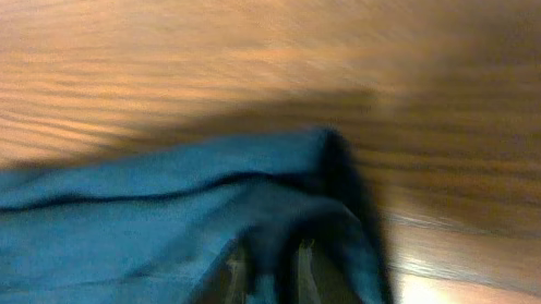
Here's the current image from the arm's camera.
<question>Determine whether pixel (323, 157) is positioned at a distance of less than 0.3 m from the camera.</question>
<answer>yes</answer>
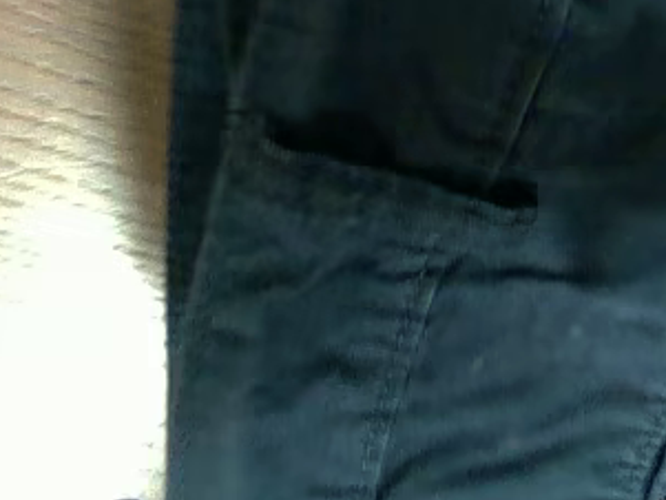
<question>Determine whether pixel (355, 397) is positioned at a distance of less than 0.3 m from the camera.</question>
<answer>yes</answer>
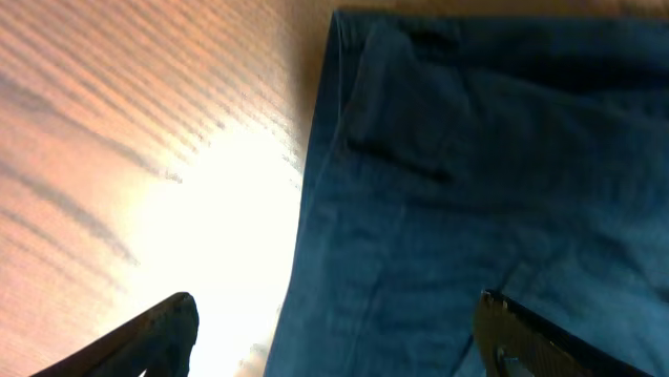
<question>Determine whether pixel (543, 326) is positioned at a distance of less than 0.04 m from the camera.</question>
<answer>no</answer>
